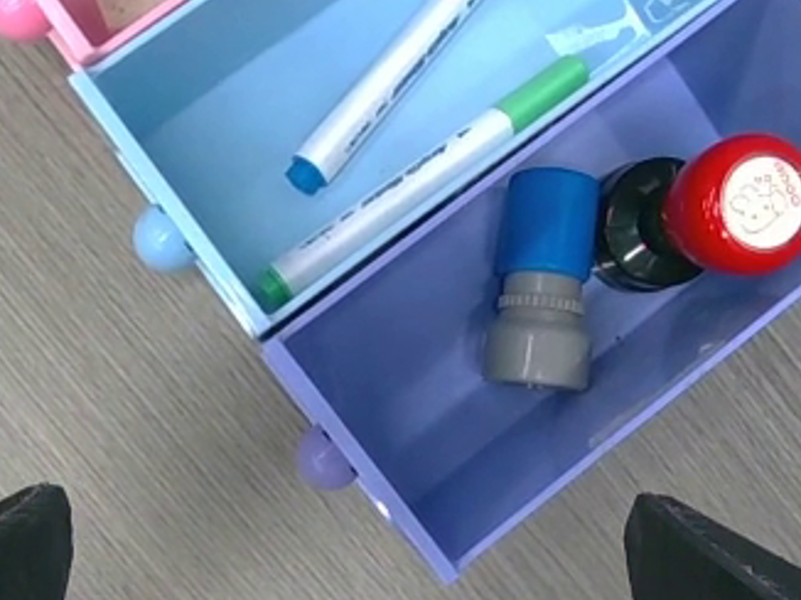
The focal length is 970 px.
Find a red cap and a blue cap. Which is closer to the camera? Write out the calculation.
Red cap: at (743, 207), depth: about 23.8 cm
Blue cap: at (551, 202), depth: about 28.1 cm
Comparison: 23.8 < 28.1
Closer to the camera: red cap
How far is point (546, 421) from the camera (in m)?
0.289
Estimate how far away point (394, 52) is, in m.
0.290
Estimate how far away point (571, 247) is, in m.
0.281
